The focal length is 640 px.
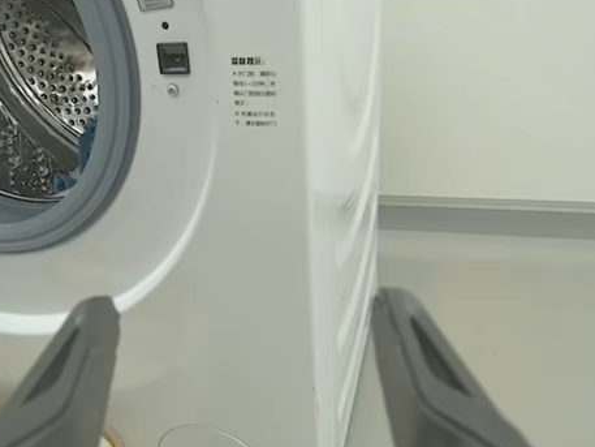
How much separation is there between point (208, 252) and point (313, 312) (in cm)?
9.3

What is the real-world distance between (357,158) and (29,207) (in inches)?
11.91

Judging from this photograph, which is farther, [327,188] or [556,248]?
[556,248]

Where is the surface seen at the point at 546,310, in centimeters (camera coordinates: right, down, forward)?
(36.7, 12.9, 98.1)

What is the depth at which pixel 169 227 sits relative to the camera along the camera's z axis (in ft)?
1.67

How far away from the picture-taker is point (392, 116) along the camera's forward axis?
3.622 feet

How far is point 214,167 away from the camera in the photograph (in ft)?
1.49

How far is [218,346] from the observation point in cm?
53.7

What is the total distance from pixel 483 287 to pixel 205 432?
59.9cm

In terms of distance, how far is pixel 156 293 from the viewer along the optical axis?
0.52 meters

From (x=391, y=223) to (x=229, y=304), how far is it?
78.1cm

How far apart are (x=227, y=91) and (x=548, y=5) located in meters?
0.75

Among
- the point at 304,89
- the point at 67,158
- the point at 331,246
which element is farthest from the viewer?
the point at 67,158

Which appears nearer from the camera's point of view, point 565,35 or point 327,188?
point 327,188

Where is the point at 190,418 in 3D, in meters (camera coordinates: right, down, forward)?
(-0.099, 0.180, 0.588)

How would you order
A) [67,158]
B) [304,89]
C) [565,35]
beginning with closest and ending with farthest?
[304,89] → [67,158] → [565,35]

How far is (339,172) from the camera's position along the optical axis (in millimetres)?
524

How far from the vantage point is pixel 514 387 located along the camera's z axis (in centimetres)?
83.4

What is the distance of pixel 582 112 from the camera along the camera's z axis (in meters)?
1.06

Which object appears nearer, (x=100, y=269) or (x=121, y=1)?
(x=121, y=1)

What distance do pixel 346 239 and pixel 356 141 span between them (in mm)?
92

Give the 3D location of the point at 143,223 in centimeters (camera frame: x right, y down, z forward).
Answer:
(-12.5, 0.0, 51.5)

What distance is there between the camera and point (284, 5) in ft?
1.29
